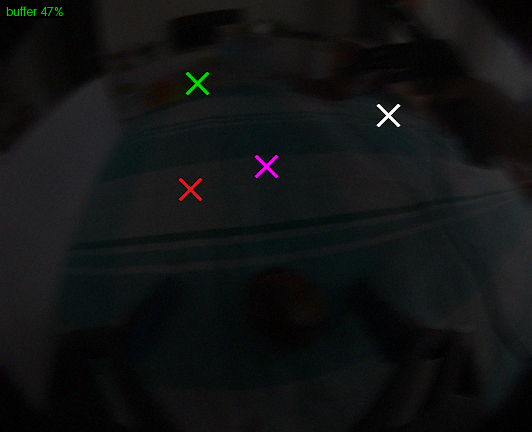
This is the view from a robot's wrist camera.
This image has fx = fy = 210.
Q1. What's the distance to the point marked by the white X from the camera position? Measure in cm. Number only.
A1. 27.6

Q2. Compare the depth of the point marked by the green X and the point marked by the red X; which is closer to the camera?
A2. point marked by the red X

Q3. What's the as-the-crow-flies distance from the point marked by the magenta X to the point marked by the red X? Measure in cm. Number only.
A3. 6.7

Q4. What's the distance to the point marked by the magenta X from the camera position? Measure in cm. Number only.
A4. 17.4

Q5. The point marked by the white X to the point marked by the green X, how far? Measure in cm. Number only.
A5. 32.8

